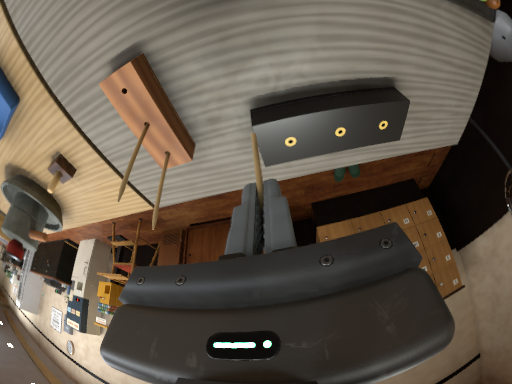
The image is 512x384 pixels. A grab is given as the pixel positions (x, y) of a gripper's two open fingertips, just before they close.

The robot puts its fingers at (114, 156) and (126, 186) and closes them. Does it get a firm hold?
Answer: Yes

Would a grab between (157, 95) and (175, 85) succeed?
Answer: No

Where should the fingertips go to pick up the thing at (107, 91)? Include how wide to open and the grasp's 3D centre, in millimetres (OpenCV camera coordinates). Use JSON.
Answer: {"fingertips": [[117, 174], [135, 166]], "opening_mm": 25, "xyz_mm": [-117, -19, 151]}

